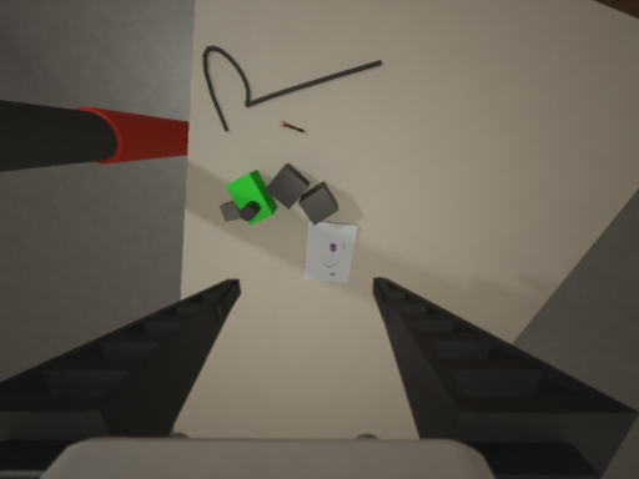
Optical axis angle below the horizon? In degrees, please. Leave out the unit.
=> 67
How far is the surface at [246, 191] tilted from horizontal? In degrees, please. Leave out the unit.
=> 0
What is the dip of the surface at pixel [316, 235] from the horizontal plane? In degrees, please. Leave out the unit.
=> 0
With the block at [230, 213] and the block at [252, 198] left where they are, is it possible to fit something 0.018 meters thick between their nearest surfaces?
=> No
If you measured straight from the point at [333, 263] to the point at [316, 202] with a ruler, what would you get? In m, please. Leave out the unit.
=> 0.165
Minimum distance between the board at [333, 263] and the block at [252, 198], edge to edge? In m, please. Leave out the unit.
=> 0.066
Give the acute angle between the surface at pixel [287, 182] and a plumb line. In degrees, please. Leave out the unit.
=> 90
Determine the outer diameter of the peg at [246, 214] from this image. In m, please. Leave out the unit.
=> 0.024
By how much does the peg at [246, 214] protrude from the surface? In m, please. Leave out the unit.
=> 0.040
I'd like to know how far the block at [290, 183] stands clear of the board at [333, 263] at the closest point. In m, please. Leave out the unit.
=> 0.048
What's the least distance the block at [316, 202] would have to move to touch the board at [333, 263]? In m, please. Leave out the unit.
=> 0.011
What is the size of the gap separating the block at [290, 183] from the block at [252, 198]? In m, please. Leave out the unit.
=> 0.010
